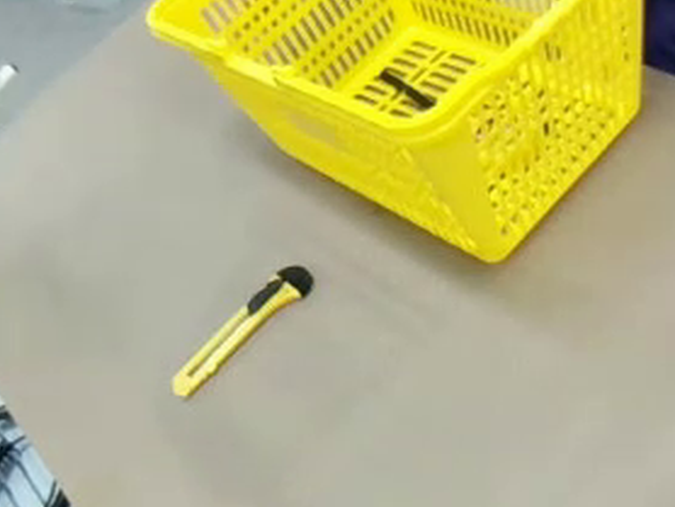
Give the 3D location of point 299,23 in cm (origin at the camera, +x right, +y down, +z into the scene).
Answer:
(-3.6, -21.4, 80.1)

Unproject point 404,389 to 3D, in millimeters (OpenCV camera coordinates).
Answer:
(47, 96, 622)

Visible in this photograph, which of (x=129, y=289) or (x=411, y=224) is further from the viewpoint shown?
(x=129, y=289)

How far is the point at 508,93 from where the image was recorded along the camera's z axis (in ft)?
1.752

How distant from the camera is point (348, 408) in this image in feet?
2.072

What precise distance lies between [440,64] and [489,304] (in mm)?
282

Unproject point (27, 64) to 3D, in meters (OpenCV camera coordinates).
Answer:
(-1.190, -0.744, 3.223)

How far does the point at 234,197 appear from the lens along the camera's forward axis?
2.726 ft

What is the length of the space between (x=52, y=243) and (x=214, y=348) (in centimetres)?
30.4

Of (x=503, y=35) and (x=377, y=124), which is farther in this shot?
(x=503, y=35)

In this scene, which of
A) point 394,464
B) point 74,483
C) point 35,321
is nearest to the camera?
point 394,464

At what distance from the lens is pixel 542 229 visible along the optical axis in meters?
0.660

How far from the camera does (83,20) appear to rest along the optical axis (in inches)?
127.39

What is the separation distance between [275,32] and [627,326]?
41.3 centimetres

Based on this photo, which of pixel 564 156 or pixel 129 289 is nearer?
pixel 564 156

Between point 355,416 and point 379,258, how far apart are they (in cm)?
14.2

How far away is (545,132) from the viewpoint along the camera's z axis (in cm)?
59.3

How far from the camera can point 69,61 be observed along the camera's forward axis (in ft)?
10.114

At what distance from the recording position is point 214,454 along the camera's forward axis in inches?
25.80

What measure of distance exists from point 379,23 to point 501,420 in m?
0.441

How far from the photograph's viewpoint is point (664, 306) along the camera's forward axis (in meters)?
0.577

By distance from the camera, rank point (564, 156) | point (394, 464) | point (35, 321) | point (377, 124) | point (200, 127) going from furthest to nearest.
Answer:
1. point (200, 127)
2. point (35, 321)
3. point (564, 156)
4. point (394, 464)
5. point (377, 124)

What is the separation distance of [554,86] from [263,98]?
23.5cm
